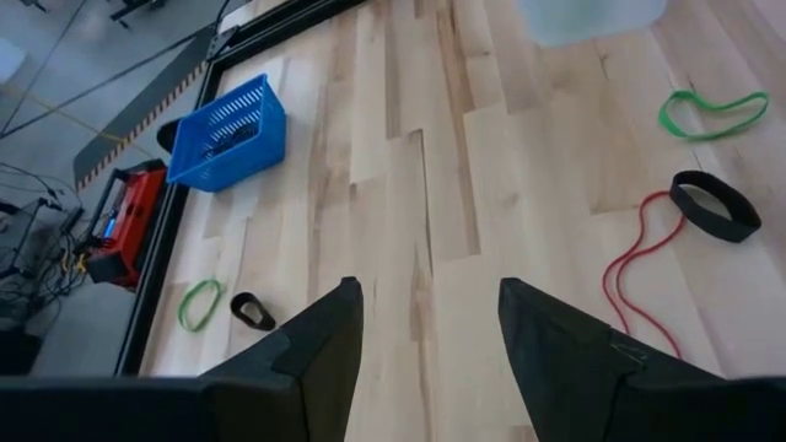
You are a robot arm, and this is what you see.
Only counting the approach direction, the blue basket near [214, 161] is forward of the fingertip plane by 37.0 centimetres.
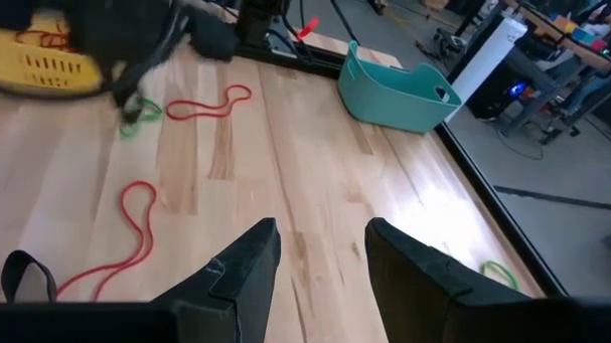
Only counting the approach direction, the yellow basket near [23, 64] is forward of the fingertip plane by 25.0 centimetres.
